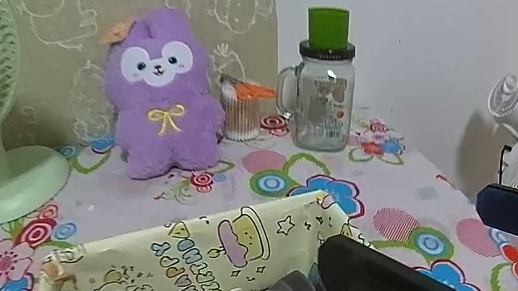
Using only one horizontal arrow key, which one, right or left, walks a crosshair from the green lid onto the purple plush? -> left
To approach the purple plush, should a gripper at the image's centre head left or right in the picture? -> left
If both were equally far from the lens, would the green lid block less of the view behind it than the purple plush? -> yes
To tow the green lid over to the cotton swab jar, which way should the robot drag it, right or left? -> left
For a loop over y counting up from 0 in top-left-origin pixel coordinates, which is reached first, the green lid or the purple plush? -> the green lid
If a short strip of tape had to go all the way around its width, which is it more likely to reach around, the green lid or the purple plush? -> the green lid
